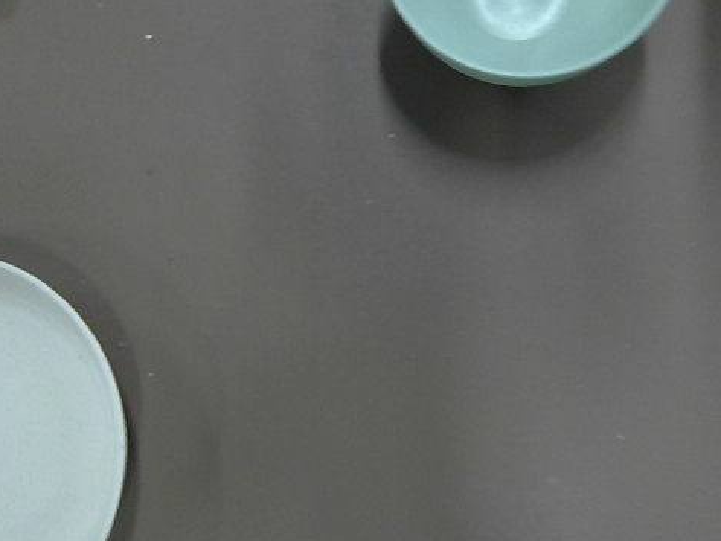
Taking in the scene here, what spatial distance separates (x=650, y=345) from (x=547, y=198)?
0.290ft

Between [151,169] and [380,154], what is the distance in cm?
12.4

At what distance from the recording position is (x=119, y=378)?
379 mm

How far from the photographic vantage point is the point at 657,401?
0.341 meters

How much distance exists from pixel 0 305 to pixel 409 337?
8.67 inches

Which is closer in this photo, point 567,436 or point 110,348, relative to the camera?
point 567,436

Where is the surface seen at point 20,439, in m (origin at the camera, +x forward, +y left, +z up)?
(0.380, 0.181, -0.090)

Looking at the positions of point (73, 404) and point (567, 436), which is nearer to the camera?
point (567, 436)

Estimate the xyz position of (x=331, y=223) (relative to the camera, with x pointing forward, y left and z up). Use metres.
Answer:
(0.370, 0.015, 0.025)

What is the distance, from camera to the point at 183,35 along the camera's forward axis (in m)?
0.390

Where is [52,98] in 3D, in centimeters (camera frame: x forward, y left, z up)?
(39.7, 17.0, 9.5)

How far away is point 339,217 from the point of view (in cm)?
37.0

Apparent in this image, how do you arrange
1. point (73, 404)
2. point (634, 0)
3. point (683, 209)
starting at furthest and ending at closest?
point (73, 404) > point (683, 209) > point (634, 0)

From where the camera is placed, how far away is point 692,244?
1.132ft

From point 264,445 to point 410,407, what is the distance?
0.257 feet

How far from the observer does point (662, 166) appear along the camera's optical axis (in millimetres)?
350

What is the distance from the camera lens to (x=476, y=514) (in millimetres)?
347

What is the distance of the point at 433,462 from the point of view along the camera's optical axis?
13.86 inches

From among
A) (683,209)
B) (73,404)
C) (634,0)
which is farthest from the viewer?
(73,404)

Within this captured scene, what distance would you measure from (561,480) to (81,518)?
0.806 ft

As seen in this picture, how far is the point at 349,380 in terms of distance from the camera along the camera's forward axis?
361 millimetres

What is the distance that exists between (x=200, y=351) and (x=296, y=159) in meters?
0.113

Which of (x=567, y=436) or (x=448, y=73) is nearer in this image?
(x=567, y=436)
